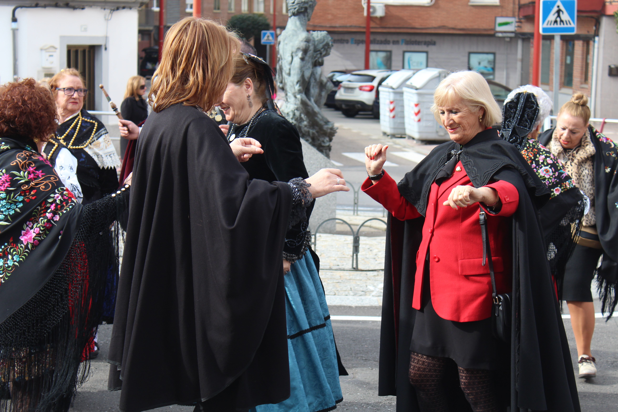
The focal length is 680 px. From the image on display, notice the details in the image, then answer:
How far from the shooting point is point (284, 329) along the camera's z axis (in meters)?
2.49

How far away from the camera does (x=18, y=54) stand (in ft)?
55.1

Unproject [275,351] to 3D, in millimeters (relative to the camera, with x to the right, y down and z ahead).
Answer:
(-119, 526, 2459)

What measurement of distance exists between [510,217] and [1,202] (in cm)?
218

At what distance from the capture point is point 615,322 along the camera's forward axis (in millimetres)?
5574

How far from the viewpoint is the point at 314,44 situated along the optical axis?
9320mm

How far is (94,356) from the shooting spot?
182 inches

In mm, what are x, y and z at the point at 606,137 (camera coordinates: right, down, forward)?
(1843, -428, 4223)

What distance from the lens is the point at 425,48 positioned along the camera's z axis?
4203cm

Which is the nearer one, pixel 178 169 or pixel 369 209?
pixel 178 169

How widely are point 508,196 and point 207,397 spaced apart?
1.36 metres

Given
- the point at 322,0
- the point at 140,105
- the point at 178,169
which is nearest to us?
the point at 178,169

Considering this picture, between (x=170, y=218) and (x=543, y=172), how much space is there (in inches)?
78.1

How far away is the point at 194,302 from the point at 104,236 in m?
1.08

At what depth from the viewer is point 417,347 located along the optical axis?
2.99m

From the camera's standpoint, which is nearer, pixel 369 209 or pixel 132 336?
pixel 132 336

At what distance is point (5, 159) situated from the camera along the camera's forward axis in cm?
303

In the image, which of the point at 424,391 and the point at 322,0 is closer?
the point at 424,391

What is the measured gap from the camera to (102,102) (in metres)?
19.0

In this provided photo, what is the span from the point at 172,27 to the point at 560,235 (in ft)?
7.51

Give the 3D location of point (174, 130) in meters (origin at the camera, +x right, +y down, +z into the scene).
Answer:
(-0.46, -0.26, 2.31)

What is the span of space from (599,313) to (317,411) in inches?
148

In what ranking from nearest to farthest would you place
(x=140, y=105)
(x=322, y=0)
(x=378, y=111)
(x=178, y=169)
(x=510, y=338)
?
1. (x=178, y=169)
2. (x=510, y=338)
3. (x=140, y=105)
4. (x=378, y=111)
5. (x=322, y=0)
